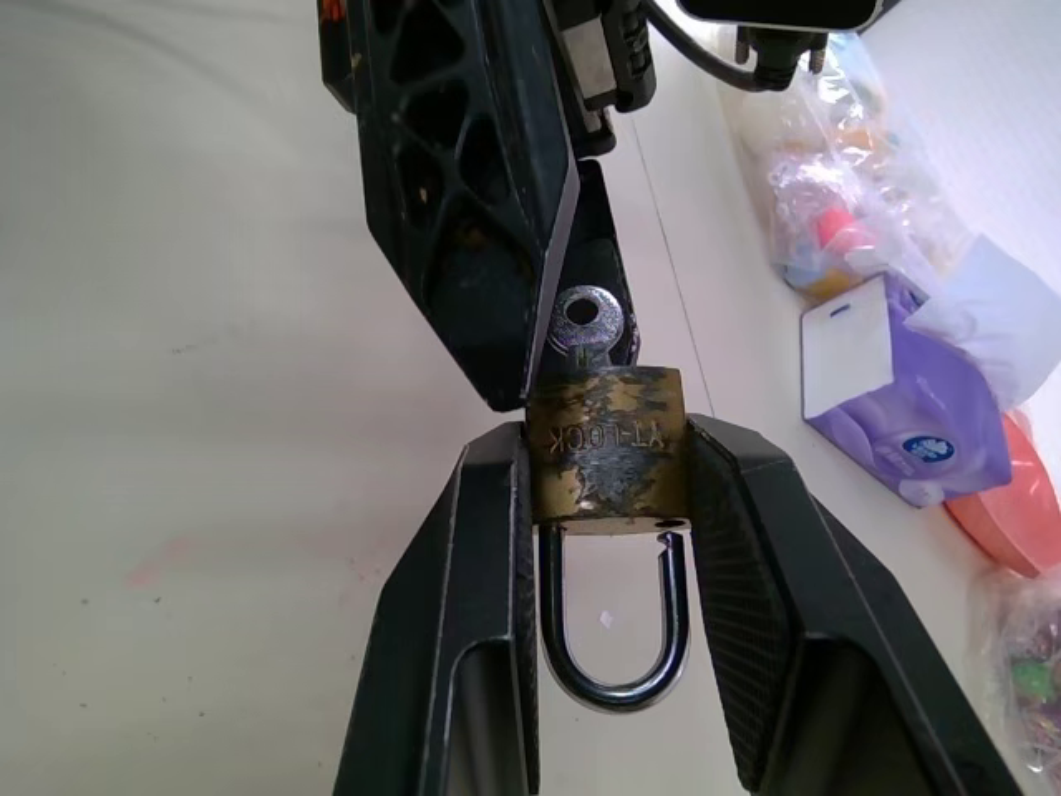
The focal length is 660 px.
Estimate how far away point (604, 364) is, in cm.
10.4
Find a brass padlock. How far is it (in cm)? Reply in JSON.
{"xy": [605, 427], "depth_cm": 9.3}
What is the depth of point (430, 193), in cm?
8.2
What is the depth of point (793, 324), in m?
0.421
